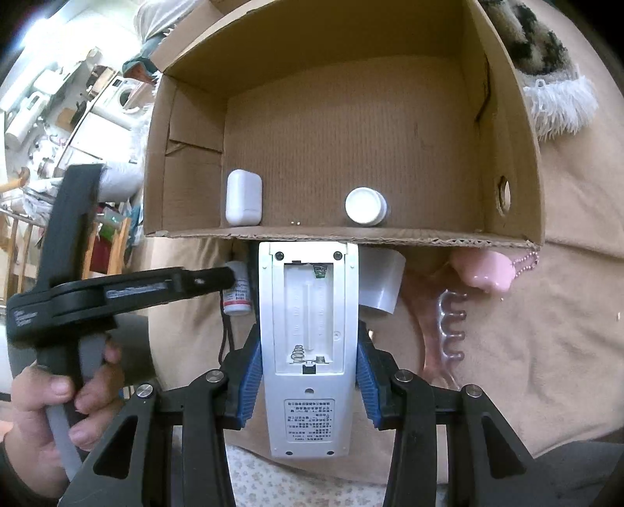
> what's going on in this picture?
a black gripper with blue pads is around a white remote-like device with an open battery slot, in front of a cardboard box on tan fabric, while a hand holds a dark handle on the left.
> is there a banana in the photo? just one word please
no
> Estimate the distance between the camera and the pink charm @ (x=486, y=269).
12.5 cm.
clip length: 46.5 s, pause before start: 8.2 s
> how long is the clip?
the clip is 46.5 s long.
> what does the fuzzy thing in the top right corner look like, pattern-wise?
it has dark patches on a pale background, with a shaggy white fringe.
